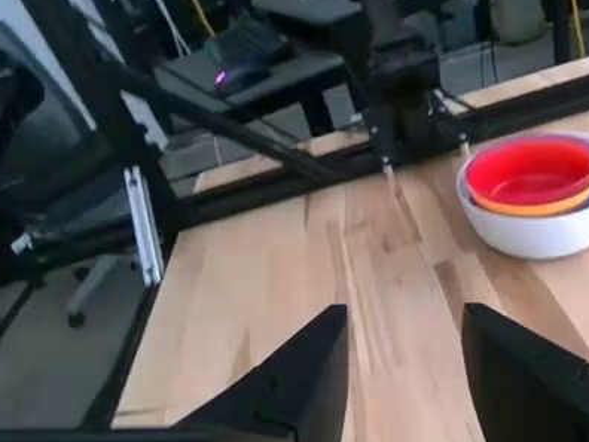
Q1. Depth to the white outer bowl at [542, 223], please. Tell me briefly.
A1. It's about 383 mm away.

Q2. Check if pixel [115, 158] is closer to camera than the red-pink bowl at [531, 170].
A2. No.

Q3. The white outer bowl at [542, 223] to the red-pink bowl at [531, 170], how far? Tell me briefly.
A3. Straight line: 104 mm.

